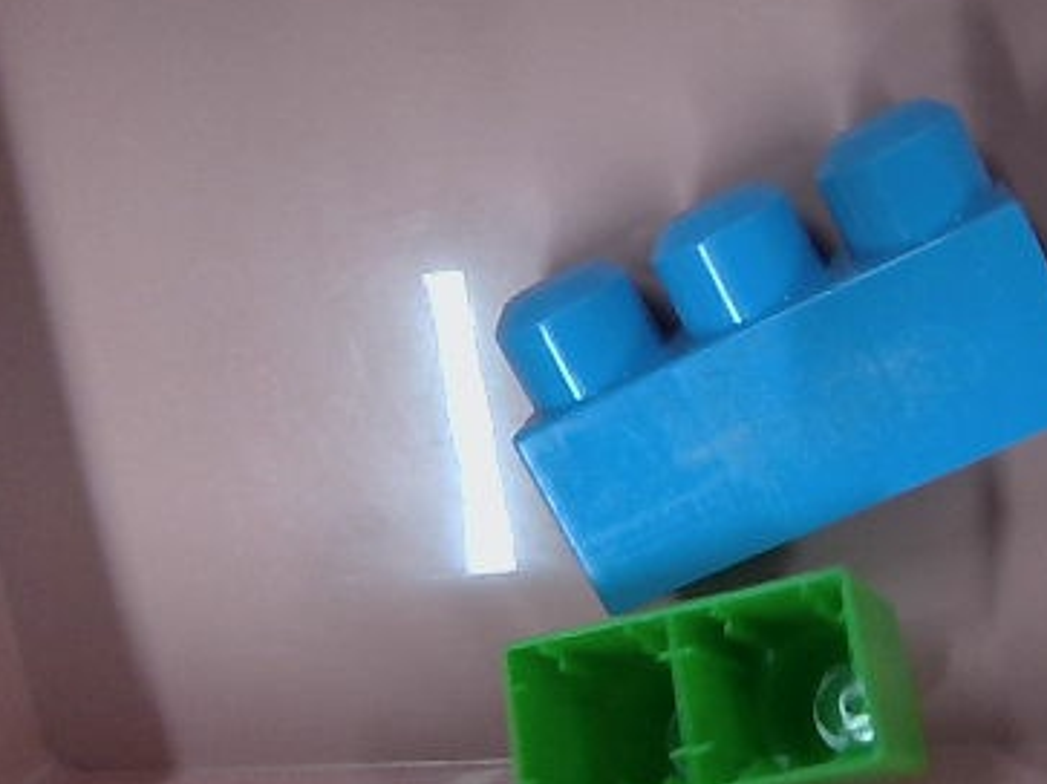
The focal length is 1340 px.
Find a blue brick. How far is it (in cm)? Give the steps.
Pixel: (814, 390)
Opposite edges: (530, 468), (1034, 240)
Apparent span = √((1034 − 530)² + (468 − 240)²) = 553 px
Actual span ≈ 9.5 cm
Distance = focal length × actual span / apparent span = 1340 × 9.5 / 553 = 23.0 cm
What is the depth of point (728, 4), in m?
0.248
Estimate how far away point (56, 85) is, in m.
0.264
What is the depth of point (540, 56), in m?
0.254
